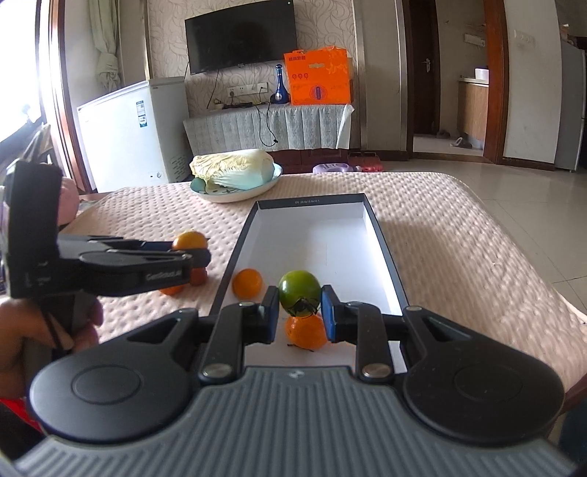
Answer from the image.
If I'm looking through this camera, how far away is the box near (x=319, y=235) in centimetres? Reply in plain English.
39.4 cm or so.
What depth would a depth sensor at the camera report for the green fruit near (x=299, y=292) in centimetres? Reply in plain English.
Roughly 13.9 cm.
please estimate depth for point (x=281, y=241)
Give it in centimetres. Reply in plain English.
About 38.9 cm from the camera.
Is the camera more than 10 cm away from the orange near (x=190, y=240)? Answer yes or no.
Yes
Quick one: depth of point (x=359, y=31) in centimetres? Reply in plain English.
It's about 167.3 cm away.
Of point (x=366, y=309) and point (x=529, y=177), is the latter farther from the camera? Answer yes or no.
Yes
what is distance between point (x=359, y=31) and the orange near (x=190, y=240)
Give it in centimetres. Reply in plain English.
It's about 215.5 cm.
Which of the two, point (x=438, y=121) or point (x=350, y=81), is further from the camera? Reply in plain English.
I'd go with point (x=438, y=121).
